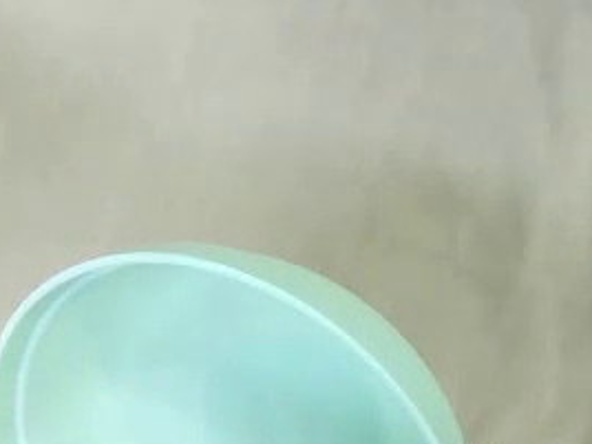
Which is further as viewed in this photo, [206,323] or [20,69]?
[20,69]

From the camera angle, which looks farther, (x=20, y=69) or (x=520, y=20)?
(x=20, y=69)

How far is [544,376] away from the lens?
0.251 m

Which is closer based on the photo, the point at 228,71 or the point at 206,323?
the point at 206,323

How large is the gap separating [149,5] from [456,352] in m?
0.155

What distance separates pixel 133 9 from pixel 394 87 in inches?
3.65

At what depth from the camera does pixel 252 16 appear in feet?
0.836

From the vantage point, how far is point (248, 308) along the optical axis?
16.5 centimetres

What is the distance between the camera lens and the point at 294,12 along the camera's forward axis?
251mm

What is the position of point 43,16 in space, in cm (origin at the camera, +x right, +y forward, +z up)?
(-9.2, 27.3, 7.3)

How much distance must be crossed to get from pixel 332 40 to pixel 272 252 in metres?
0.072

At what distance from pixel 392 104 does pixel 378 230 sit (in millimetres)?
41

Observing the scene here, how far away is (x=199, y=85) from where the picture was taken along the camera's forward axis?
26.4 cm

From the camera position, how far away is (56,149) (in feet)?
0.925

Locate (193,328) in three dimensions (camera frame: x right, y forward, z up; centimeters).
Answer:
(-2.3, 17.2, -2.2)

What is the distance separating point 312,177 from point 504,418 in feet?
0.337

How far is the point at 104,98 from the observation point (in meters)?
0.274

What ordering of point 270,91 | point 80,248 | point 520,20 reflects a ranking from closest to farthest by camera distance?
point 520,20
point 270,91
point 80,248

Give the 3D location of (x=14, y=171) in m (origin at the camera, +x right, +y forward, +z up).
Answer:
(-0.106, 0.288, 0.020)

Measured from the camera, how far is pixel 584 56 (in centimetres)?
22.9

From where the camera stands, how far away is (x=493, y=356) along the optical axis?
254mm

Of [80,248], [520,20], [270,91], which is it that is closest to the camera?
[520,20]

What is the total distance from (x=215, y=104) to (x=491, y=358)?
0.124 m
